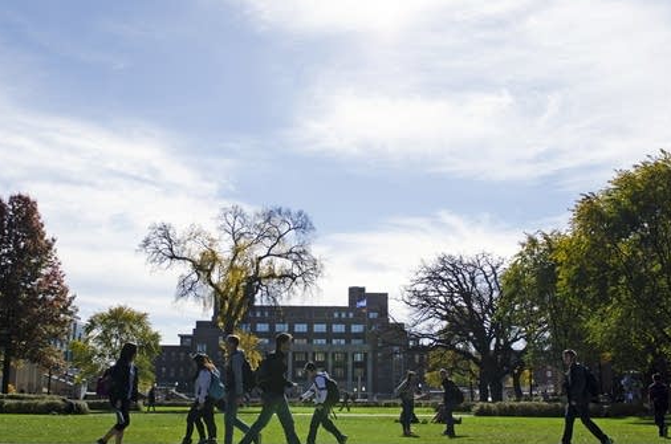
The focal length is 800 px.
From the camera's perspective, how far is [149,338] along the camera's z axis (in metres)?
70.0

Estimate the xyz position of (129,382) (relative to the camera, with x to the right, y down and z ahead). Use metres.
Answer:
(-3.59, 2.79, 14.04)

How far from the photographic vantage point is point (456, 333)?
66707mm

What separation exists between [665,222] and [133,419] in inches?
1035

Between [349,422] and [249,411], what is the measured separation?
488 inches

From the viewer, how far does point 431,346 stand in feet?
220

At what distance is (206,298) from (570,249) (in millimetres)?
24885

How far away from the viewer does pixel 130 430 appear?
901 inches

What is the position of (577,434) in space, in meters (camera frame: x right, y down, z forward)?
(6.40, 5.61, 21.12)

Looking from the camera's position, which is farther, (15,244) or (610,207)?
(15,244)

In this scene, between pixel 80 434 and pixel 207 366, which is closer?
pixel 207 366

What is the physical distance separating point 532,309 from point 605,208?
18015 mm

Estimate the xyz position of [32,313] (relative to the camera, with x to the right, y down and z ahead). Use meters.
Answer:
(-20.92, 6.32, 55.78)

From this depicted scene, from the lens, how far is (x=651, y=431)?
23.4m

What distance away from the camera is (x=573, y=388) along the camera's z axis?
1587 cm

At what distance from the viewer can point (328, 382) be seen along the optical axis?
16.3 meters

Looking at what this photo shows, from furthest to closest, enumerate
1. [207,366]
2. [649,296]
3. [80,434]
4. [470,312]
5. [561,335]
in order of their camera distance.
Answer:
[470,312] > [561,335] > [649,296] > [80,434] > [207,366]

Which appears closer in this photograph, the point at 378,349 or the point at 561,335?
the point at 561,335

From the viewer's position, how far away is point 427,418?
35966mm

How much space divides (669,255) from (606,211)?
3616mm

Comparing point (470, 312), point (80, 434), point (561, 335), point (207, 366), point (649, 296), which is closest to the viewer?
point (207, 366)

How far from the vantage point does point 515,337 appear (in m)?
64.4

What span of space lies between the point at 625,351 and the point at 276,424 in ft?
79.3
